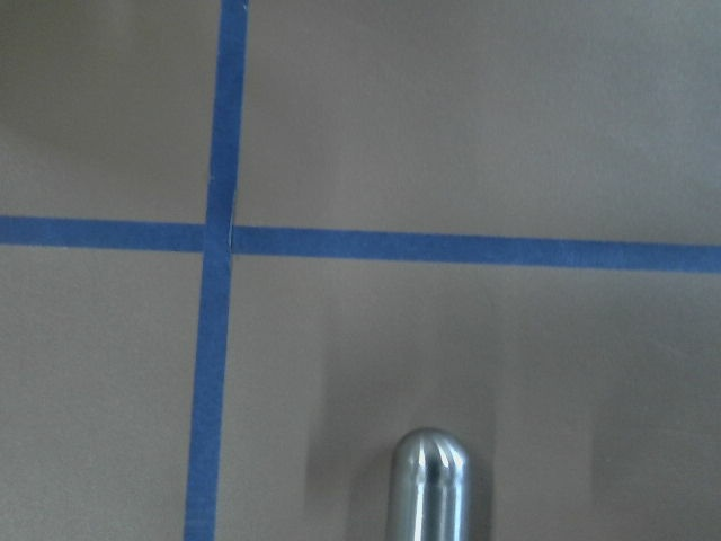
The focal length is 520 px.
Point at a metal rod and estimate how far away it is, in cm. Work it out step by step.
Location: (432, 476)
Edge pixels: (391, 483), (469, 487)
Apparent size = √((469 - 391)² + (487 - 483)²) = 78 px
Physical size ≈ 2.4 cm
Depth = focal length × physical size / apparent size = 520 × 2.4 / 78 = 16.0 cm
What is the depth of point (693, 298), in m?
0.179
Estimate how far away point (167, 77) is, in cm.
18.2
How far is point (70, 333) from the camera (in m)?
0.173
